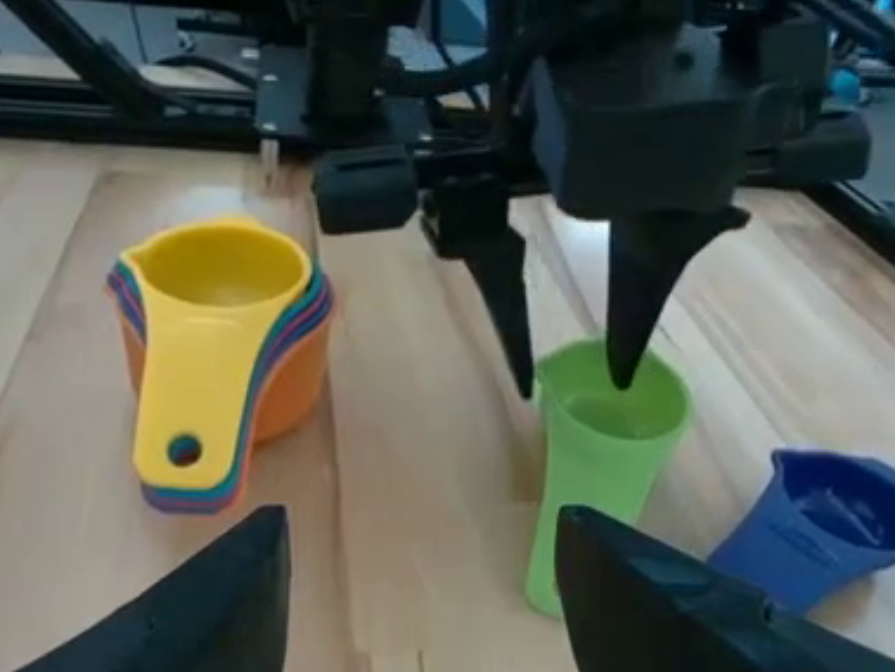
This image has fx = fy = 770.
If the robot shifts sideways to the camera's right, does it go away from or toward the dark blue cup at pixel (832, 526)?
toward
To pass between the green cup at pixel (628, 412) and the dark blue cup at pixel (832, 526) without going around either, which side of the green cup at pixel (628, 412) should the fingers skim past, right or left?
right
